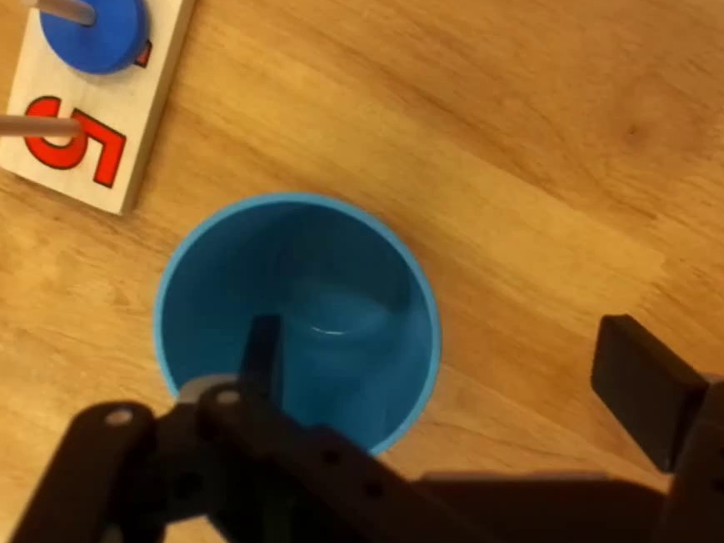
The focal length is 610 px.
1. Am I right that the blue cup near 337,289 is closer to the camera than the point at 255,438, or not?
Nope
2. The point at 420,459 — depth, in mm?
I'd estimate 255 millimeters.
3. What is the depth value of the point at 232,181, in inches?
Close to 9.4 inches.
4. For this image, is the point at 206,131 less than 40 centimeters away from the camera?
Yep
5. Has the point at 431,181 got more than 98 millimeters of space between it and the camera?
Yep
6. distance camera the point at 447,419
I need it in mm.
It's 250 millimeters away.
